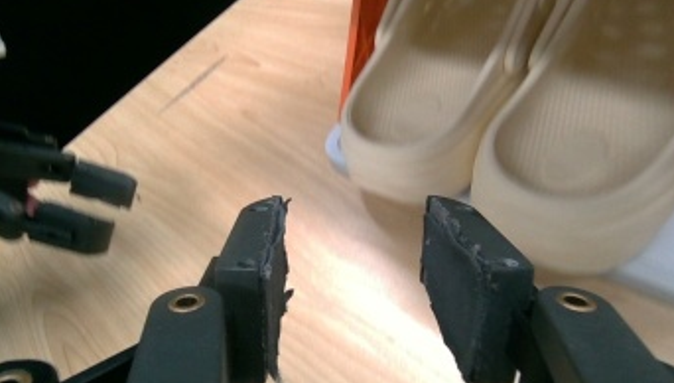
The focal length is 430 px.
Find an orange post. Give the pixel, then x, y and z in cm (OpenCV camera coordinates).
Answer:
(367, 10), at (2.0, -12.1, 29.2)

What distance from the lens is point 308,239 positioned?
282mm

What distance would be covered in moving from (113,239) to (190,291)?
0.31 m

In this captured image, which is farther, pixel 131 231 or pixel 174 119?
pixel 174 119

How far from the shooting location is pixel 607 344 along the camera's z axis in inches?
2.35

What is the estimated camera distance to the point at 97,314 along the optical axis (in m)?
0.29

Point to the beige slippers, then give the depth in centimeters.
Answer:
(513, 121), 21.8 centimeters

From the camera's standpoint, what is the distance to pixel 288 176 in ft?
1.05

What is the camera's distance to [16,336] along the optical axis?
303mm

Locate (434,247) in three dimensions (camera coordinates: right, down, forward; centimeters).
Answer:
(2.2, 1.3, 9.6)

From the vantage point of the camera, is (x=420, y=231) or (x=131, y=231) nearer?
(x=420, y=231)

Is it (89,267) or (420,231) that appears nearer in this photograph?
(420,231)

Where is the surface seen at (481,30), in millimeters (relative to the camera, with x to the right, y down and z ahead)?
(87, -96, 264)

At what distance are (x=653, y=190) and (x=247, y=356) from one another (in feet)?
0.59

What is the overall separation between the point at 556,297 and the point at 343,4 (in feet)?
1.40

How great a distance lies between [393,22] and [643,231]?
0.18 metres

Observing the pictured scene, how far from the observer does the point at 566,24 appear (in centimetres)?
22.3

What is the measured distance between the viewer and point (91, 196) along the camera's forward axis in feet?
0.92

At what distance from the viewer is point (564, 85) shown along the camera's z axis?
0.23 m
